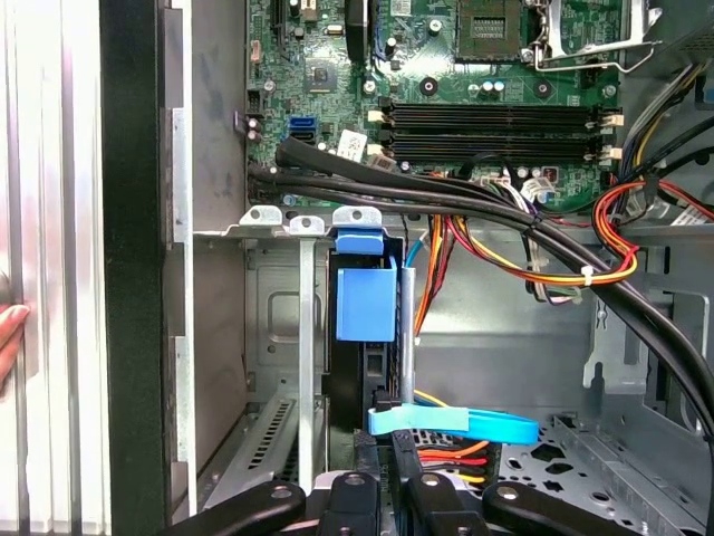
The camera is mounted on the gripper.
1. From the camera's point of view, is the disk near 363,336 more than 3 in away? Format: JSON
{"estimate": true}
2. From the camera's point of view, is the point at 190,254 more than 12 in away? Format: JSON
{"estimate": false}
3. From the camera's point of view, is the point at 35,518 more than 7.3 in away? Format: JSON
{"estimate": true}
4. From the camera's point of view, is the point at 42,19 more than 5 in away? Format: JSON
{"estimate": true}
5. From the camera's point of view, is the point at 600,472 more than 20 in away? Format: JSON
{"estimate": false}
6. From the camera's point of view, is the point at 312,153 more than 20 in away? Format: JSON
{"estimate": false}
